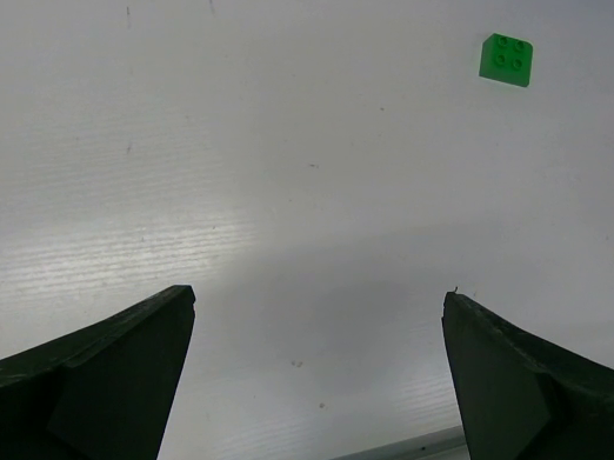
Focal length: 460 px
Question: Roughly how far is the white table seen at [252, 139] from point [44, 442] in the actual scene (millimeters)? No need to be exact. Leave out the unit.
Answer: 316

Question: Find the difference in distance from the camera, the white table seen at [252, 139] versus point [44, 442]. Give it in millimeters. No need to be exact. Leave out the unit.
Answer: 298

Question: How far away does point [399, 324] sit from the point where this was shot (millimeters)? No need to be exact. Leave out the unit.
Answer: 380

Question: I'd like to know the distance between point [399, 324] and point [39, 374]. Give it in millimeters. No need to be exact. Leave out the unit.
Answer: 330

